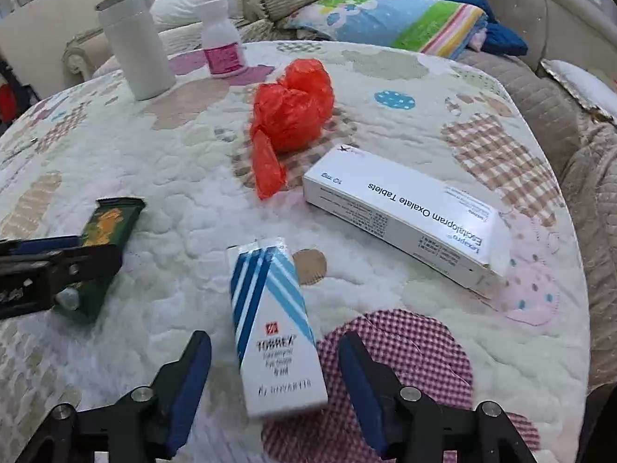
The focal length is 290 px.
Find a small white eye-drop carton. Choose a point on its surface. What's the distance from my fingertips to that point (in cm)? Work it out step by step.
Where the fingertips would meet: pixel (272, 345), depth ~ 12.9 cm
Small white eye-drop carton: pixel (276, 352), depth ~ 10.8 cm
Ahead = object depth - fingertip depth = 10.8 - 12.9 = -2.1 cm
Right of the fingertips ~ 0.1 cm
Down from the fingertips ~ -0.3 cm
Straight-line distance = sqrt(ahead**2 + right**2 + down**2) = sqrt((-2.1)**2 + 0.1**2 + (-0.3)**2) = 2.1 cm
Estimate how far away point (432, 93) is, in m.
0.229
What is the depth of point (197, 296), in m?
0.149
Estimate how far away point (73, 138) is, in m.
0.309
